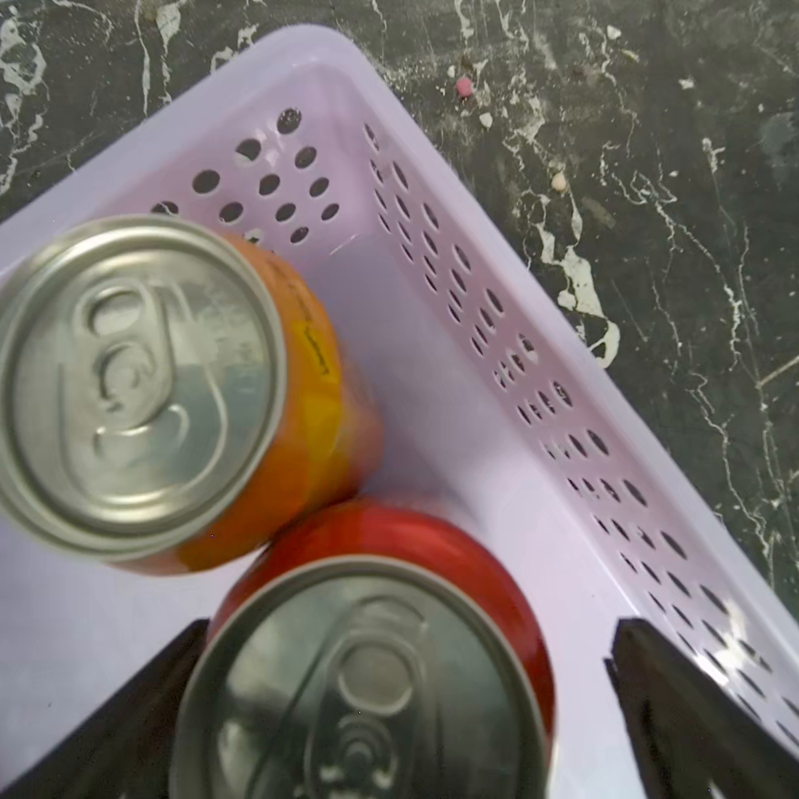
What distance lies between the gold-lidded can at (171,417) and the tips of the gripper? 66 mm.
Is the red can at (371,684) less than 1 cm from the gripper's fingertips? No
